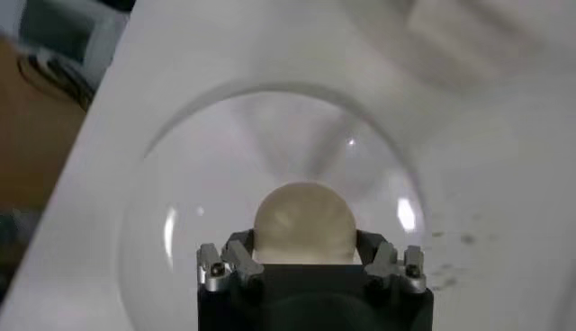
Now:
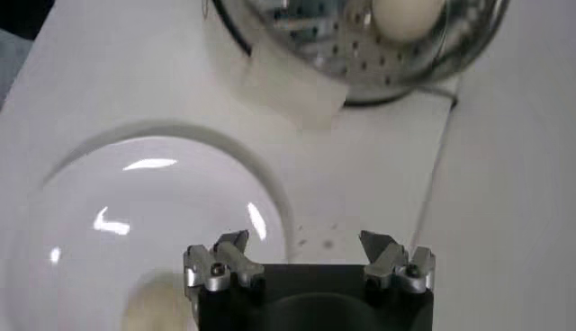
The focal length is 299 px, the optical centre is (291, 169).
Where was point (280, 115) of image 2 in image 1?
[419, 73]
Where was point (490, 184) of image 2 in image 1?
out of view
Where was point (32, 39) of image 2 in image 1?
[129, 10]
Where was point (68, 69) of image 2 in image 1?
[180, 15]
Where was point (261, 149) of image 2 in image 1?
[394, 116]
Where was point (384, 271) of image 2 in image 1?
on the gripper
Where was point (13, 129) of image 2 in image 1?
[125, 84]
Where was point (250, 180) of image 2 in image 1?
[386, 152]
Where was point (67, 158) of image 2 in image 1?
[176, 119]
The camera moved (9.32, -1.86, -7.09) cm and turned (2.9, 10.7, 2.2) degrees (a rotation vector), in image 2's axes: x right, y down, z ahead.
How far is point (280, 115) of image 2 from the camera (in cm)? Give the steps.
Match in image 1: (419, 73)
Lens distortion: small
Without the rotation = (419, 73) rotated by (-2.9, -10.7, -2.2) degrees = (353, 91)
Disparity in x = 353 - 280 = 73 px
Pixels from centre = 353 - 291 = 62 px
Depth = (focal length × move right - pixels from centre × move ahead) / disparity = (299 × 9.32 - 62 × (-7.09)) / 73 = (2786.68 - (-439.58)) / 73 = 3226.26 / 73 = 44.2 cm
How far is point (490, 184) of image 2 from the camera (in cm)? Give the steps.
Match in image 1: out of view, so can't triangulate
Depth by eye ≈ 41.8 cm
